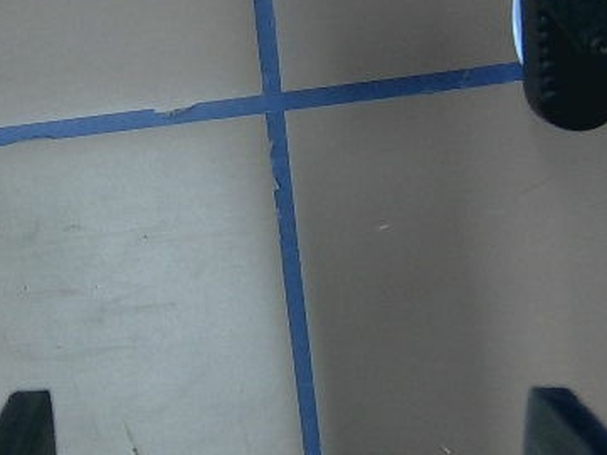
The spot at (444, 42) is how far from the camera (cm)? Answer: 40.9 cm
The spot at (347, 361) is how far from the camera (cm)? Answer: 44.5 cm
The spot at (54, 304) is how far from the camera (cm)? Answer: 43.4 cm
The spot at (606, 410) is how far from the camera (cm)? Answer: 45.4 cm
